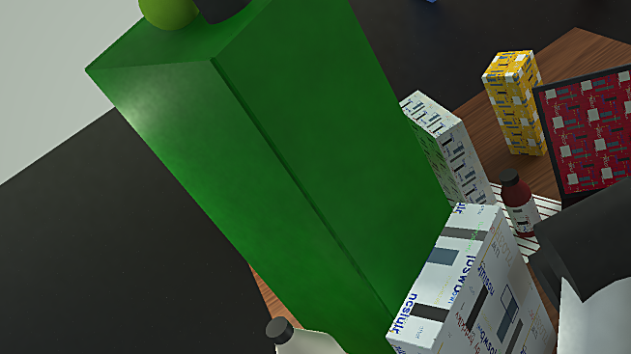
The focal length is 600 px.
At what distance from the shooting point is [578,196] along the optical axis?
1028 millimetres

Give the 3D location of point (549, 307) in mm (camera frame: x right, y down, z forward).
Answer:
(358, 200, 913)

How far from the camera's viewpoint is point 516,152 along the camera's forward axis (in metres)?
1.19

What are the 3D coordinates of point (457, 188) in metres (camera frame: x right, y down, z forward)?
(0.257, 0.021, 1.090)

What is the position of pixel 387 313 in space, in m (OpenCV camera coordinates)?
(0.096, 0.180, 0.791)

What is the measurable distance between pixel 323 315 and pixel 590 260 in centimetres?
51.5

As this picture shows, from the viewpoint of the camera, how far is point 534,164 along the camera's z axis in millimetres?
1152

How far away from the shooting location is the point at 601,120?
0.95m

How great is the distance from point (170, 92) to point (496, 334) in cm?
47.7

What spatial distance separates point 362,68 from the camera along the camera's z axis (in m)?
0.71

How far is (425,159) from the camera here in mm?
808

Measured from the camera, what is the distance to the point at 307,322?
1.03 meters

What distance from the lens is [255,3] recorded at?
2.051 ft

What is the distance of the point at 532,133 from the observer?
1129mm

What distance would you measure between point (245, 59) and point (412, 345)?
343mm
